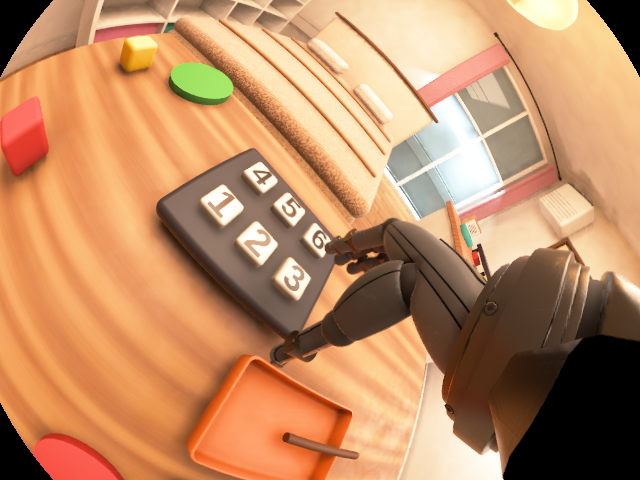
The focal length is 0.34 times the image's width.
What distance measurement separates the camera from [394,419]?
28.1cm

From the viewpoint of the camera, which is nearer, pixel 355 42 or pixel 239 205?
pixel 239 205

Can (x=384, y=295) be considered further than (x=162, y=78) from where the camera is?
No

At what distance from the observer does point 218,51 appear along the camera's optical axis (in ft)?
2.047

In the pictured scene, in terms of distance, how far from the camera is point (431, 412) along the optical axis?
4.318 feet

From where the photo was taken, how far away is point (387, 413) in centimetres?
27.6

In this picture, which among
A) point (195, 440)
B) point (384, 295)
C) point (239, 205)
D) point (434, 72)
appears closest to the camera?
point (384, 295)

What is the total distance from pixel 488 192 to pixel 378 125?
214.2 centimetres

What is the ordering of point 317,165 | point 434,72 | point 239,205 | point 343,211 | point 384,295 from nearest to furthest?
point 384,295
point 239,205
point 317,165
point 343,211
point 434,72

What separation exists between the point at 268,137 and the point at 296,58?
133.4 cm

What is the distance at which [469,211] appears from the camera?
2.591 meters

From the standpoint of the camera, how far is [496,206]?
2.356 m

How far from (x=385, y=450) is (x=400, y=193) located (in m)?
3.173

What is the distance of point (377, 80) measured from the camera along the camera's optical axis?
181.2 cm

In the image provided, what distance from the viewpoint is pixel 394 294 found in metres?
0.073

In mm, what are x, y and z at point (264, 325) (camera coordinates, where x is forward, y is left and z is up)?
(213, 59, -91)

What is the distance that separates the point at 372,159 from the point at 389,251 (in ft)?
3.914

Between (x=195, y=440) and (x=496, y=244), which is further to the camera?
(x=496, y=244)

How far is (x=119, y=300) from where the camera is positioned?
12.2 centimetres

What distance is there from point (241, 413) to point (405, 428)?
0.350 m

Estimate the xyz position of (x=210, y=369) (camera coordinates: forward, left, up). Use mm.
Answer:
(155, 100, -118)

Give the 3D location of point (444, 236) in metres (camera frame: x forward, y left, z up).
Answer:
(1.677, -1.088, 0.031)

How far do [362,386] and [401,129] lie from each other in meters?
2.445
